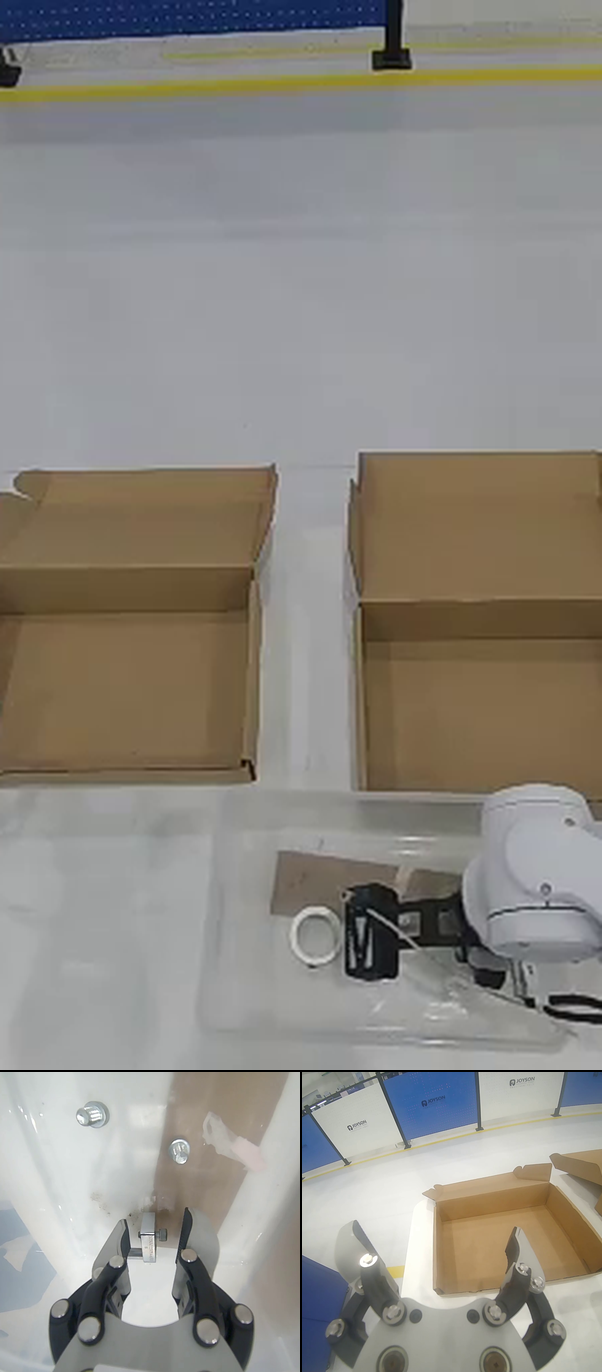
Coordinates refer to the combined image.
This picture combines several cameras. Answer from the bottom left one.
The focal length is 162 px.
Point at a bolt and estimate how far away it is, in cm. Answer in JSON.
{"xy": [92, 1115], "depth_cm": 8.4}
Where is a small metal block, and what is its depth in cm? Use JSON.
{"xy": [149, 1243], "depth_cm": 11.6}
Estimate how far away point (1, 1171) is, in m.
0.109
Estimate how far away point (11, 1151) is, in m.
0.100
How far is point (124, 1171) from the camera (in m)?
0.110
